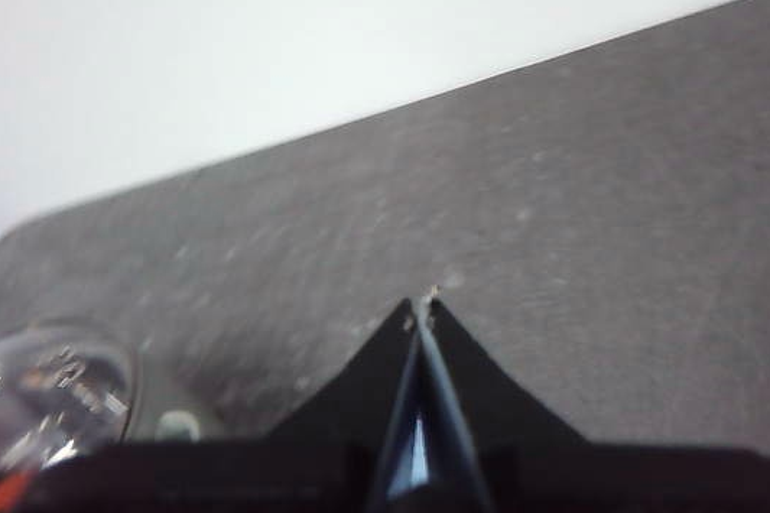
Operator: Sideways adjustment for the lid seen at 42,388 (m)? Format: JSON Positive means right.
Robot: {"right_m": -0.255}
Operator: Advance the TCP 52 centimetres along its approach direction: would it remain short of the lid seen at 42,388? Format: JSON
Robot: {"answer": false}
